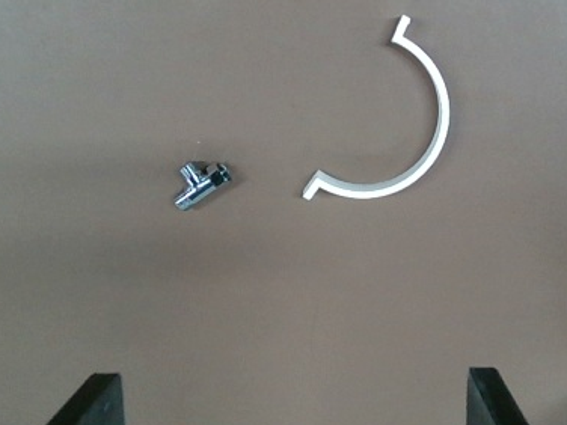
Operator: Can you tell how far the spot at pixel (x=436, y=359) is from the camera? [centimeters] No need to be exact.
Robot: 61 centimeters
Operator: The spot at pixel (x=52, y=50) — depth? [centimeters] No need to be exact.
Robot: 57 centimeters
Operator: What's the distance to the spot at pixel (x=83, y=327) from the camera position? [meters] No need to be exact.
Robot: 0.65 meters
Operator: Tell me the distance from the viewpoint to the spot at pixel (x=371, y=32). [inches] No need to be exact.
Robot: 21 inches
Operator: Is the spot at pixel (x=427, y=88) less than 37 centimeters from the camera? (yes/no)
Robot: no
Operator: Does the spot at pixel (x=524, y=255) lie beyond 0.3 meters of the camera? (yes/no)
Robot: yes
